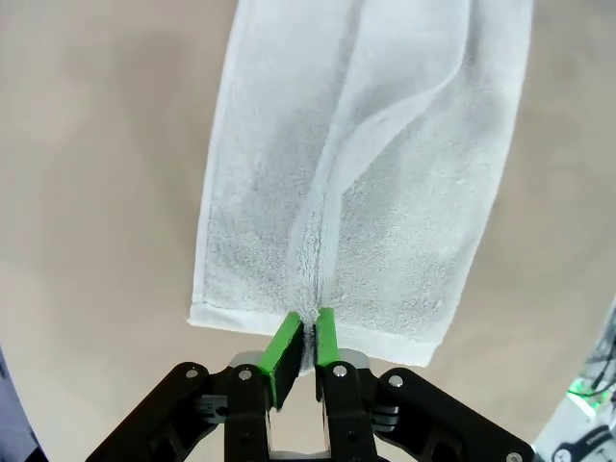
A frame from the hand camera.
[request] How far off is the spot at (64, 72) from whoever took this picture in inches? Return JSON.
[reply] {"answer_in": 7}
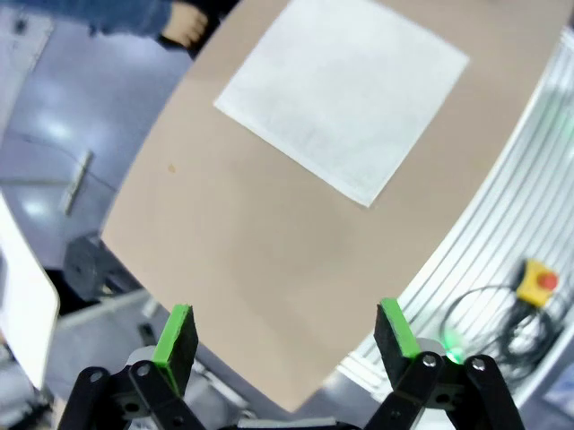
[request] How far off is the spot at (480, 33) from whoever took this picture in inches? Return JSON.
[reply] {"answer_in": 18}
